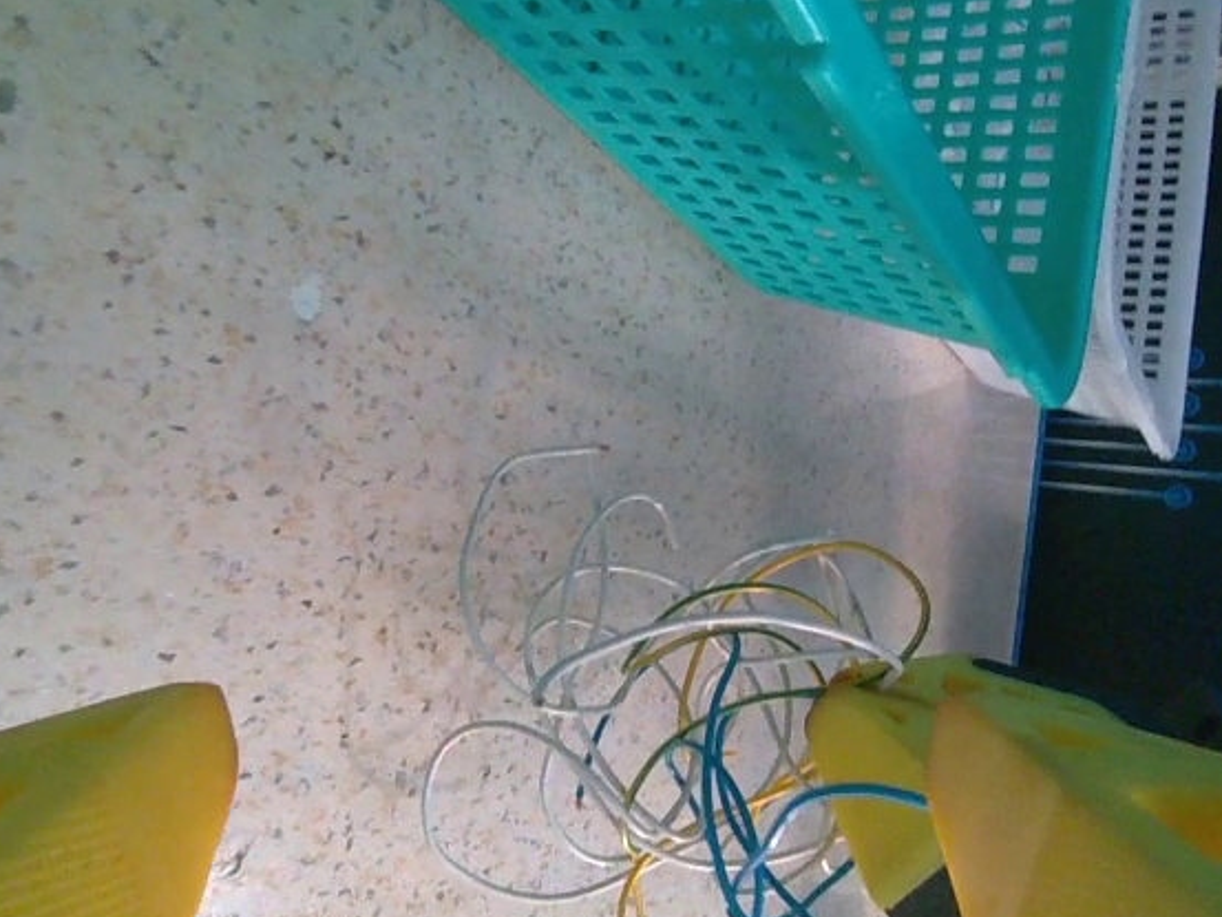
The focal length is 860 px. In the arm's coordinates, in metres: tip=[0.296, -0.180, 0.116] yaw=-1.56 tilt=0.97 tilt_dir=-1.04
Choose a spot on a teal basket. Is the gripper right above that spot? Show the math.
Teal basket: at (862, 82)
Where the gripper would land: (139, 583)
Offset right in the picture ≈ 0.069 m
Offset up in the picture ≈ 0.086 m
Picture right, in the arm's axes = (cos(yaw), sin(yaw)) = (cos(-1.56), sin(-1.56)) = (0.011, -1.000)
Picture up, in the arm's axes = (-sin(yaw), cos(yaw)) = (1.000, 0.011)
Move = offset right × picture right + offset up × picture up = 0.069 × (0.011, -1.000) + 0.086 × (1.000, 0.011) = (0.087, -0.068) m
Target = tip + move = (0.296, -0.180) + (0.087, -0.068) = (0.383, -0.248) m
Distance to move = √(0.087² + (-0.068)²) = 0.110 m
Lined up (within 0.02 m)? 0.110 ≥ 0.02, so no
